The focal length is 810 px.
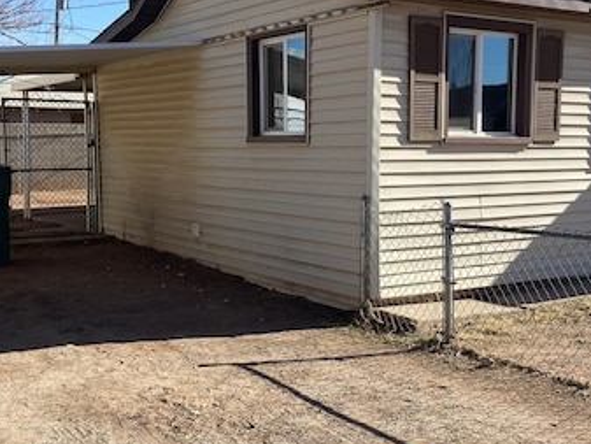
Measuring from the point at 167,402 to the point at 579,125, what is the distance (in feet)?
18.8

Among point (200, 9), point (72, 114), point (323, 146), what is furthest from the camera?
point (72, 114)

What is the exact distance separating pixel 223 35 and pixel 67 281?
3.41m

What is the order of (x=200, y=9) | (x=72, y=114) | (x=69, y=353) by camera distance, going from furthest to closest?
(x=72, y=114)
(x=200, y=9)
(x=69, y=353)

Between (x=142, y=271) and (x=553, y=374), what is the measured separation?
5805 millimetres

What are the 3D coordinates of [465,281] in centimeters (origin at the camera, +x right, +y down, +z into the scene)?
(170, 59, 812)

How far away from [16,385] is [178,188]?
5.52 metres

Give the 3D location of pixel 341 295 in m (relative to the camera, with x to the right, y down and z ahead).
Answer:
(0.44, 0.71, 7.83)

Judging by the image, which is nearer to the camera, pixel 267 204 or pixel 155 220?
pixel 267 204

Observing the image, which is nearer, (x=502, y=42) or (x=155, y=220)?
(x=502, y=42)

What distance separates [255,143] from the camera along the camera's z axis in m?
8.99

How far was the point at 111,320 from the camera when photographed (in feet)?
25.0

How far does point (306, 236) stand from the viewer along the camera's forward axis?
829 cm

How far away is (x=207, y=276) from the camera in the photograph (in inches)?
383

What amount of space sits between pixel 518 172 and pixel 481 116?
73 cm

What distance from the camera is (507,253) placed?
8.43 meters

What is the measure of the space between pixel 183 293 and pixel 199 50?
3247 millimetres

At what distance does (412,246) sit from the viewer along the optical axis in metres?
7.73

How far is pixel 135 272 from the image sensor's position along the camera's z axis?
1006 cm

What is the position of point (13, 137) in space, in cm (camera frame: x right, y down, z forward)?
(-719, -215, 2070)

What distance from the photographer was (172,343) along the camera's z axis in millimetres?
6844

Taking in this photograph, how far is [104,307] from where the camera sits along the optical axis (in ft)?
26.7

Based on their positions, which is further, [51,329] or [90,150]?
[90,150]
